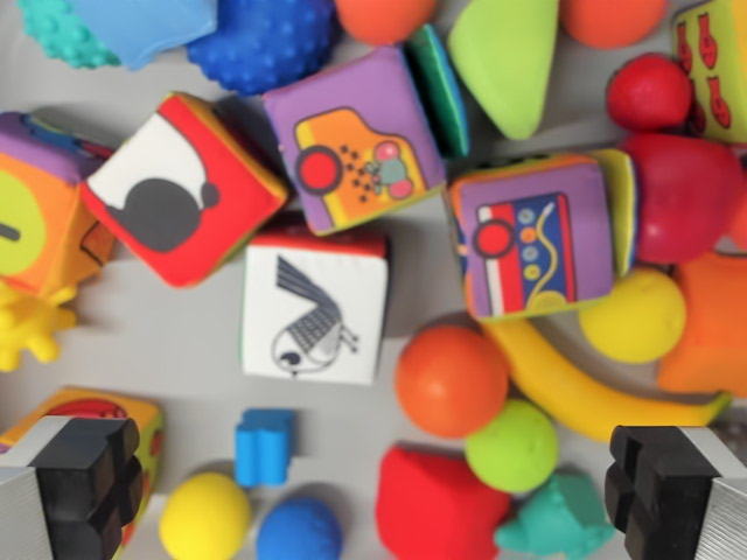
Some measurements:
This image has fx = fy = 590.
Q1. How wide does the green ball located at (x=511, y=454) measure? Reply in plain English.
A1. roughly 6 cm

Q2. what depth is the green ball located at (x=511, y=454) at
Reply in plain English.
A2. 38 cm from the camera.

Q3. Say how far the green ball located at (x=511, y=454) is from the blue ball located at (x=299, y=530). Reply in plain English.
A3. Straight line: 15 cm.

